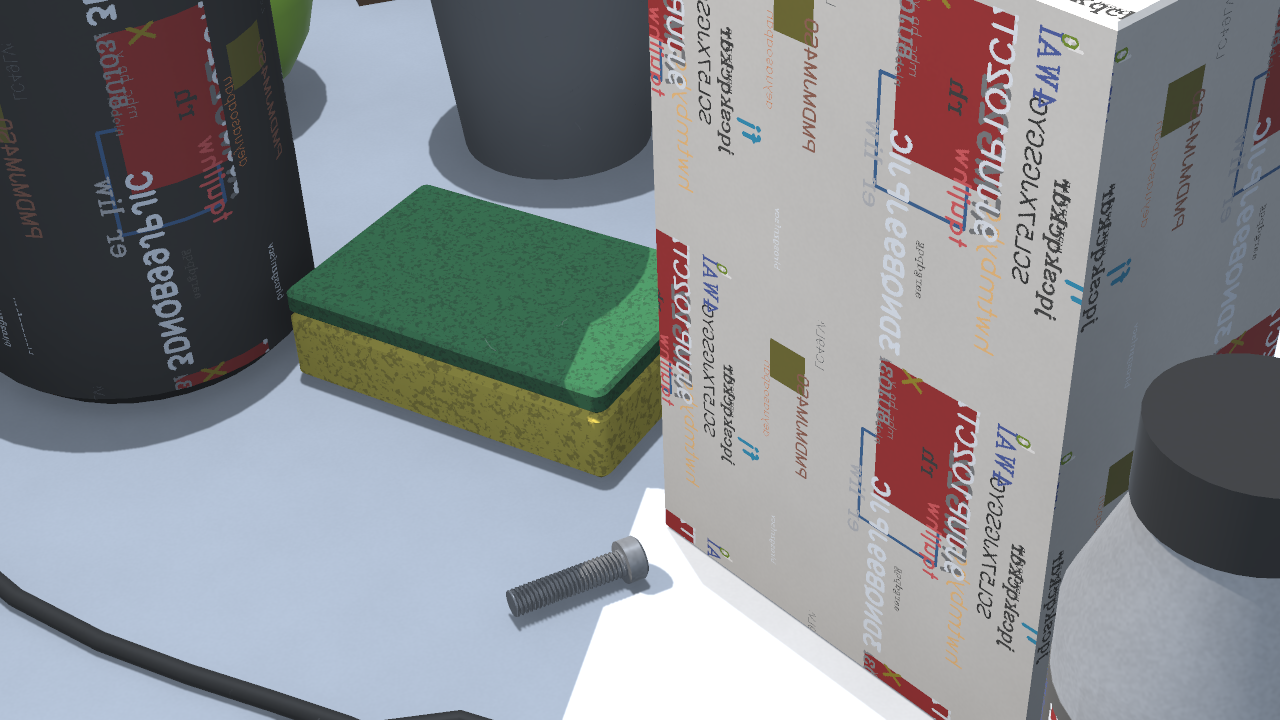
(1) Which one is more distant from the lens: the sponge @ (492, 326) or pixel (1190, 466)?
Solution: the sponge @ (492, 326)
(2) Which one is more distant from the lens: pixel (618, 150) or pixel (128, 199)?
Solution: pixel (618, 150)
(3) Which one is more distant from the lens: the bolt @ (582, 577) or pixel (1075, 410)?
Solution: the bolt @ (582, 577)
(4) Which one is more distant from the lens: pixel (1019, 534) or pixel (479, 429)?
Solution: pixel (479, 429)
